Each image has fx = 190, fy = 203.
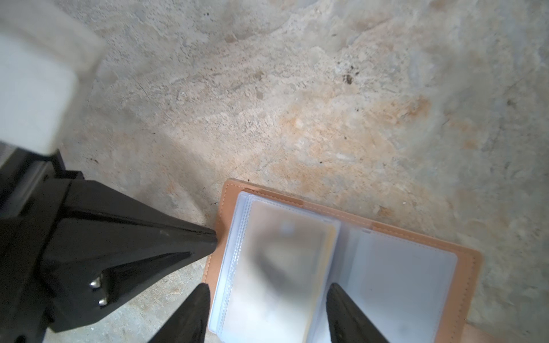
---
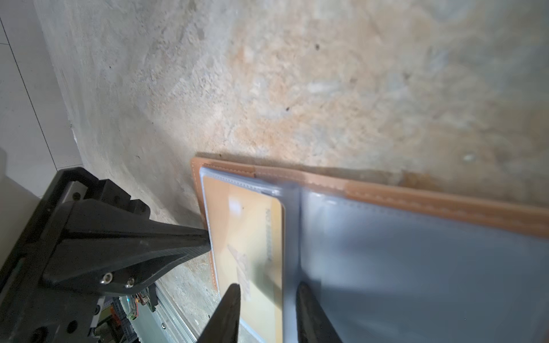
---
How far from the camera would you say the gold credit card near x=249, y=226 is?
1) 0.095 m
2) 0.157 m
1
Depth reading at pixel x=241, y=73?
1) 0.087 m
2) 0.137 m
1
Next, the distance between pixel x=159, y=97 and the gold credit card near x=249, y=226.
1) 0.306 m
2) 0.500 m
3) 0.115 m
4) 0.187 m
3
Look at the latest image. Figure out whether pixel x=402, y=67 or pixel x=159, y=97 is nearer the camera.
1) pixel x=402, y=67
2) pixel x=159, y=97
1
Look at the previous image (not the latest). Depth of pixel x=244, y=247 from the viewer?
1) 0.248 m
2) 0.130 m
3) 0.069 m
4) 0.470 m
2
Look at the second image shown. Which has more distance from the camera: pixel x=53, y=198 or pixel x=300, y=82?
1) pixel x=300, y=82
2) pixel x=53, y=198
2
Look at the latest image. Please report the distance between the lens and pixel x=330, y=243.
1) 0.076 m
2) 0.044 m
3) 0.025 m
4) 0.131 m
1
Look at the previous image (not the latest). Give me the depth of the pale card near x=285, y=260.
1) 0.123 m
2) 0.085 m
1
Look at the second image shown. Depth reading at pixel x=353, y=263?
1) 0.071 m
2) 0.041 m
1
